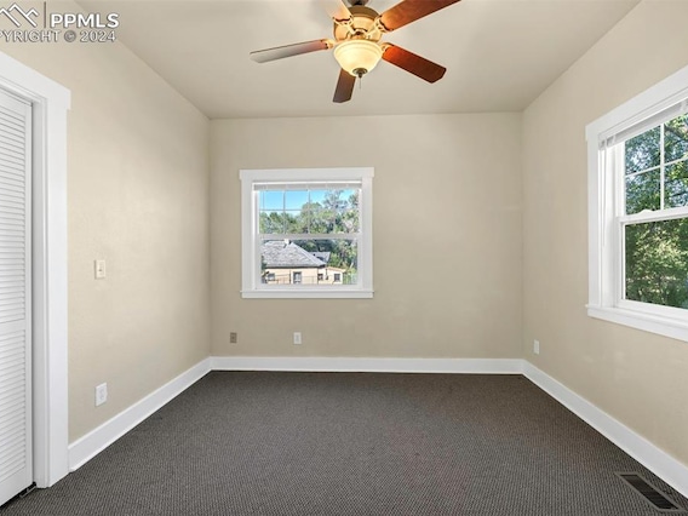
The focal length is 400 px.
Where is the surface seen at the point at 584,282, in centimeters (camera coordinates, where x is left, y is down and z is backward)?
(-177, 18, -288)

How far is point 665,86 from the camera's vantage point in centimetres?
206

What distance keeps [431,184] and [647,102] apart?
2.02 meters

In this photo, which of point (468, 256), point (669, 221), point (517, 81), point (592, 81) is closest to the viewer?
point (669, 221)

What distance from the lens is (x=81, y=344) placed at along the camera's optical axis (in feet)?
7.80

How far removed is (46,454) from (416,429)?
2146 mm

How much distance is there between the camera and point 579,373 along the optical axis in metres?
2.95

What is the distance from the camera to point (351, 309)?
4136 millimetres

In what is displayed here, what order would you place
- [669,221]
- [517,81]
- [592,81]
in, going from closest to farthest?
[669,221] < [592,81] < [517,81]

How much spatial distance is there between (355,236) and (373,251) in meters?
0.25

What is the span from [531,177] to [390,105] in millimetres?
1506

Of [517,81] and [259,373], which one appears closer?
[517,81]

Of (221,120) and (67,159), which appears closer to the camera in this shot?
(67,159)

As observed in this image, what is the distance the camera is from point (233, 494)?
2026mm

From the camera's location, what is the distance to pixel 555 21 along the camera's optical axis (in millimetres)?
2423

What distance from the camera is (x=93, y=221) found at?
2482 millimetres

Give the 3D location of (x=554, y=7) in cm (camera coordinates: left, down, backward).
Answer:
(-123, -146, -230)

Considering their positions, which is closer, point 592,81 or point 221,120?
point 592,81

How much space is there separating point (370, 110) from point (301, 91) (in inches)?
30.3

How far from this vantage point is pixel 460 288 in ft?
13.2

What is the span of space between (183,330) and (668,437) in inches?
140

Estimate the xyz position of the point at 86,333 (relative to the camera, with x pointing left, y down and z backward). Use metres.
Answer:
(1.53, 0.45, -2.42)

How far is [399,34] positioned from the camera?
8.45 feet
